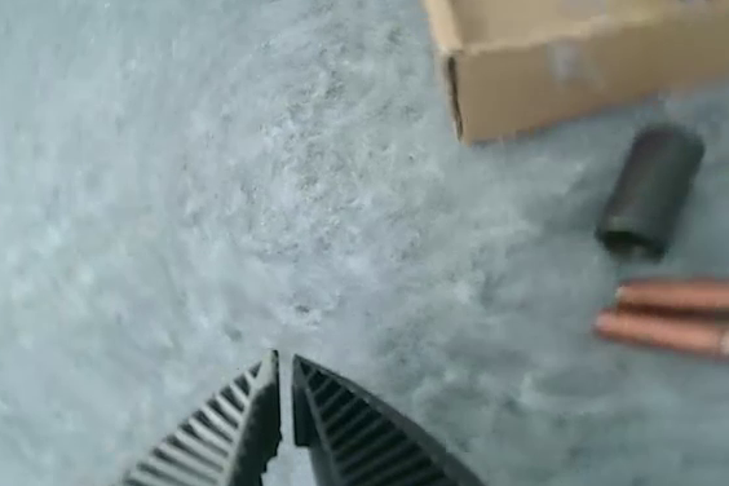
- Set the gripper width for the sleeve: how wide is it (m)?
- 0.017 m
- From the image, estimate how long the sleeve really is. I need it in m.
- 0.036 m
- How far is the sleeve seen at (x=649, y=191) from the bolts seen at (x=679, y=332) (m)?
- 0.036 m
